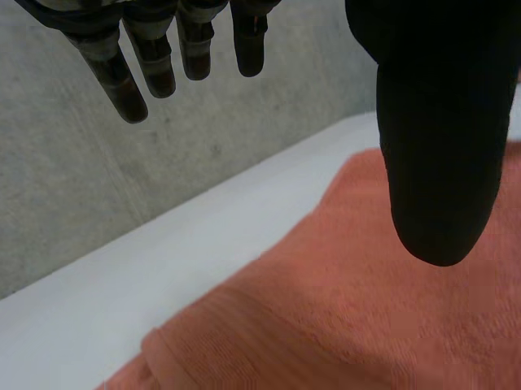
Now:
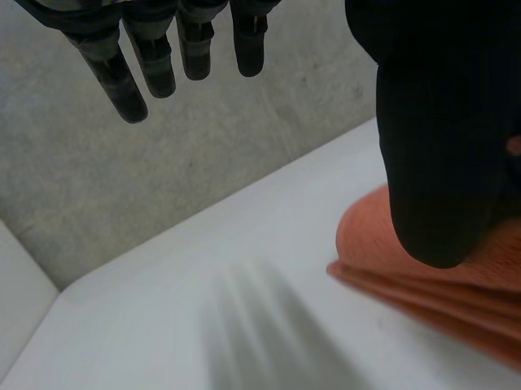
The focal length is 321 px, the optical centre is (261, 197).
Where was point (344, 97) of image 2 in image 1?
[202, 155]
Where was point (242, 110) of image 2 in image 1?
[73, 166]
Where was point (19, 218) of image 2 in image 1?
out of view
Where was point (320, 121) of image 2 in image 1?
[174, 179]
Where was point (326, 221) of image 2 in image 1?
[145, 314]
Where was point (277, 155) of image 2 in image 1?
[121, 218]
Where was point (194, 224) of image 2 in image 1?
out of view
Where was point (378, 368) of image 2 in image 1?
out of view
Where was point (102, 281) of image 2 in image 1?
out of view
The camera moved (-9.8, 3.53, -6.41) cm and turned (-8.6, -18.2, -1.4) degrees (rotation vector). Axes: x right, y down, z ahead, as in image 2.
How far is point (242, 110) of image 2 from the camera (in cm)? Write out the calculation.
Same point in image 1: (73, 166)
Lens distortion: small
With the camera's turn undone = (73, 166) rotated by (8.6, 18.2, 1.4) degrees = (190, 120)
Shift in x = 190 - 242 = -52 px
Pixels from centre = 190 - 261 = -71 px
Depth = (focal length × move right - pixels from centre × move ahead) / shift = (321 × (-9.8) - (-71) × (-6.41)) / (-52) = (-3145.8 - 455.11) / (-52) = -3600.91 / (-52) = 69.2 cm
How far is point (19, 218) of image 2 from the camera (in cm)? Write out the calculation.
Same point in image 1: out of view, so can't triangulate
Depth ≈ 61.0 cm
